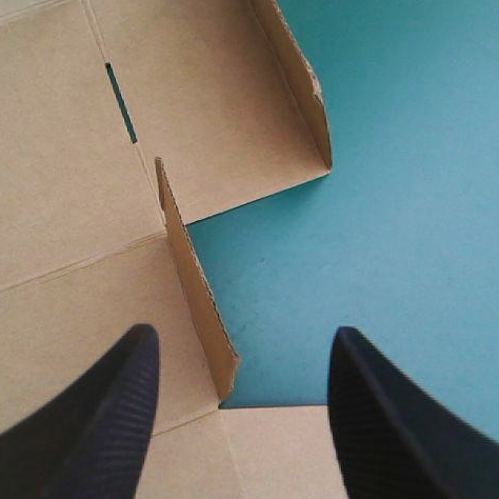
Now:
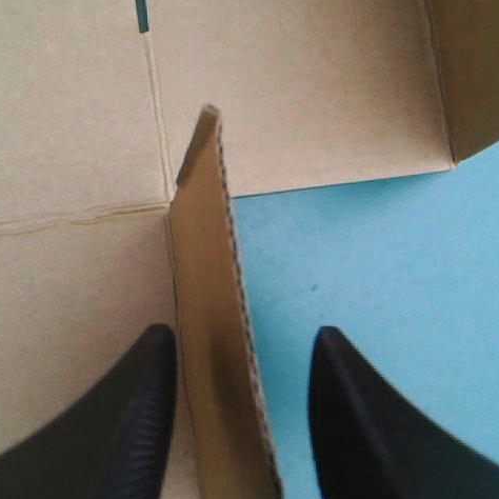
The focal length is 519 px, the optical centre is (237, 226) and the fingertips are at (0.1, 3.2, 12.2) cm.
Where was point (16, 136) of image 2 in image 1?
[75, 214]
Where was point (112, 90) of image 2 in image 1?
[123, 177]
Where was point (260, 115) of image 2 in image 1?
[209, 170]
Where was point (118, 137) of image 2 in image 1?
[131, 201]
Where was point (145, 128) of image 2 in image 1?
[145, 193]
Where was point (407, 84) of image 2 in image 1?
[290, 133]
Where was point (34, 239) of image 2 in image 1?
[95, 268]
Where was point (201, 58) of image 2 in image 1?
[169, 148]
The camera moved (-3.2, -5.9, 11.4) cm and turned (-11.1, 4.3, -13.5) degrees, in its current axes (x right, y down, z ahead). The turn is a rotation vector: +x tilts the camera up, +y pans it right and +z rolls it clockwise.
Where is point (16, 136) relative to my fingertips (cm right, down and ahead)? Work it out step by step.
In image 1: (75, 214)
Lens distortion: small
Without the rotation = (75, 214) rotated by (11.1, -4.3, 13.5) degrees = (46, 66)
Disparity in y = 66 - 136 = -70 px
Pixels from centre = 66 - 226 = -160 px
Depth = (focal length * move down - pixels from centre * move ahead) / disparity = (519 * (-5.9) - (-160) * 11.4) / (-70) = (-3062.1 - (-1824)) / (-70) = -1238.1 / (-70) = 17.7 cm
Right of the camera = (x - centre x) * depth / focal length = (16 - 237) * 17.7 / 519 = -7.5 cm
Down from the camera = (y - centre y) * depth / focal length = (136 - 226) * 17.7 / 519 = -3.1 cm
From the fingertips = (right, down, depth) - fingertips = (-7.5, -3.1, 17.7) - (0.1, 3.2, 12.2) = (-7.6, -6.3, 5.5) cm
Between the fingers? no
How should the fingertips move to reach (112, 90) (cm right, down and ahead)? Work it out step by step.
In image 1: (123, 177)
Lens distortion: small
Without the rotation = (123, 177) rotated by (11.1, -4.3, 13.5) degrees = (104, 39)
Disparity in y = 39 - 90 = -51 px
Pixels from centre = 39 - 226 = -187 px
Depth = (focal length * move down - pixels from centre * move ahead) / disparity = (519 * (-5.9) - (-187) * 11.4) / (-51) = (-3062.1 - (-2131.8)) / (-51) = -930.3 / (-51) = 18.2 cm
Right of the camera = (x - centre x) * depth / focal length = (112 - 237) * 18.2 / 519 = -4.4 cm
Down from the camera = (y - centre y) * depth / focal length = (90 - 226) * 18.2 / 519 = -4.8 cm
From the fingertips = (right, down, depth) - fingertips = (-4.4, -4.8, 18.2) - (0.1, 3.2, 12.2) = (-4.5, -8.0, 6.0) cm
Between the fingers? no
